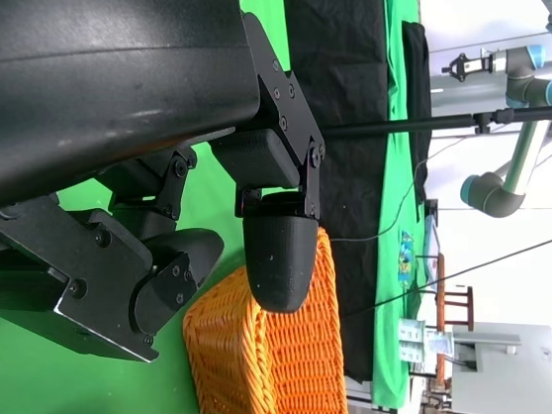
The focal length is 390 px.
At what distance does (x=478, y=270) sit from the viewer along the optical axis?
1.70m

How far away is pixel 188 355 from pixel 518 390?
117.9 cm

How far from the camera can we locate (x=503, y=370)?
1183 mm

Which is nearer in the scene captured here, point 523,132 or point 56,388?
point 56,388

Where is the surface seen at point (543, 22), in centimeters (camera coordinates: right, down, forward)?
(90.7, -62.5, 133.5)

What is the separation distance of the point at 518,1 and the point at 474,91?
1.124 feet

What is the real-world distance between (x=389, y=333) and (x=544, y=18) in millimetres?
1219

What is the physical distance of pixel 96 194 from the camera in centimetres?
24.8

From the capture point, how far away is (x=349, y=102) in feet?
2.60

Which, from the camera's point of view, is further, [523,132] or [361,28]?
[523,132]

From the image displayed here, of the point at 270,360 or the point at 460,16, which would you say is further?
the point at 460,16

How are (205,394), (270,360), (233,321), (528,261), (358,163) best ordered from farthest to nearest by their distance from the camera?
1. (528,261)
2. (358,163)
3. (270,360)
4. (205,394)
5. (233,321)

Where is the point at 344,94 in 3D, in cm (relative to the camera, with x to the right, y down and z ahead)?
(13.8, -22.6, 79.2)

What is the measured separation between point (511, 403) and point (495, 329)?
0.31m

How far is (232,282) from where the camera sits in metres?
0.34

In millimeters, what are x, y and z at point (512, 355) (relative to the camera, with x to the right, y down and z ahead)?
(764, 477, 1235)

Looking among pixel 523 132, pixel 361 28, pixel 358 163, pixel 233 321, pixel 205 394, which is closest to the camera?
pixel 233 321

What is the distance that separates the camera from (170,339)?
0.31 metres

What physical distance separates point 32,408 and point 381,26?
738mm

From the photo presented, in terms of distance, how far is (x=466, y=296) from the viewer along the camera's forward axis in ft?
3.54

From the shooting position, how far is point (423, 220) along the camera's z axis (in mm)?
1457

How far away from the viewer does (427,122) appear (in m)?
0.72

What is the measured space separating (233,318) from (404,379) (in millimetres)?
796
